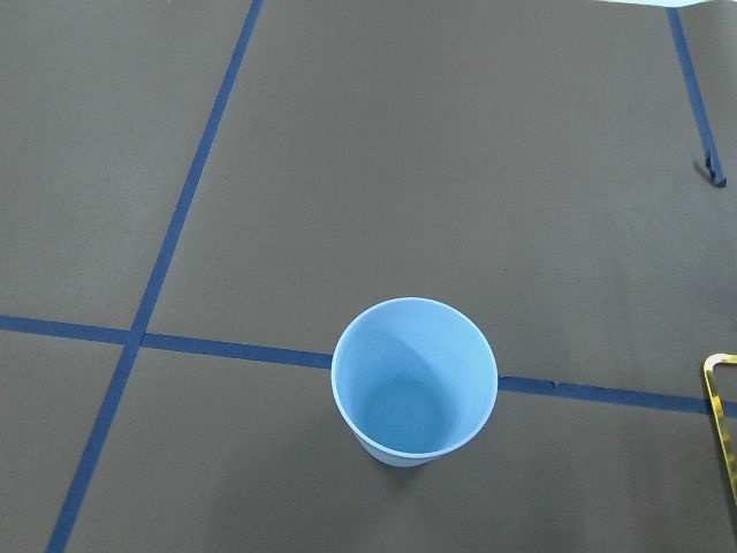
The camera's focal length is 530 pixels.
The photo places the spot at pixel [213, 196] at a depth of 0.403 m.
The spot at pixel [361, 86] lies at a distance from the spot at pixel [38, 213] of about 0.274 m.
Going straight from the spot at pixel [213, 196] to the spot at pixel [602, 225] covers 0.290 m.
